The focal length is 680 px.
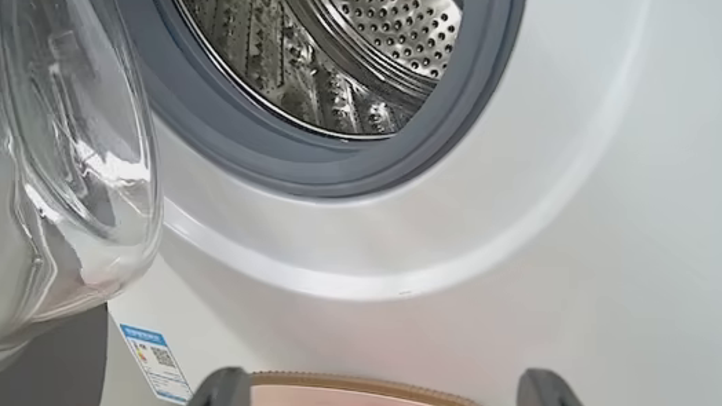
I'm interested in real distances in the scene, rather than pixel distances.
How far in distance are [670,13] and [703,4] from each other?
14 millimetres

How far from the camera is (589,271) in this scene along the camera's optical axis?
415mm

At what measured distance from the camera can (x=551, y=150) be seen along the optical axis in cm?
41.0

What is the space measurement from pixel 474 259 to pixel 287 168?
15.9 cm

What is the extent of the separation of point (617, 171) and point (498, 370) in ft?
0.60

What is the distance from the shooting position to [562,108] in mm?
396

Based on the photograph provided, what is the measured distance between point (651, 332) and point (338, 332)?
245mm

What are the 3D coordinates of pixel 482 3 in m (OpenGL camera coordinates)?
(0.064, 0.104, -0.389)

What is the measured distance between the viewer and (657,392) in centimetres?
43.3

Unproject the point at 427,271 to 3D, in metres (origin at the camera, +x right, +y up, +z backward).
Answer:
(0.047, -0.051, -0.494)

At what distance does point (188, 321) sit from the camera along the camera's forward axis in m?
0.65

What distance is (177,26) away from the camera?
1.915ft

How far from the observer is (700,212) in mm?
366

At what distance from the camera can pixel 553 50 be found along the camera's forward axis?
1.266 feet

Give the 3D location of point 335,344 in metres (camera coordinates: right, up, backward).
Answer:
(-0.023, -0.120, -0.564)

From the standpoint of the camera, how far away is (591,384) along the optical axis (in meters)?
0.45
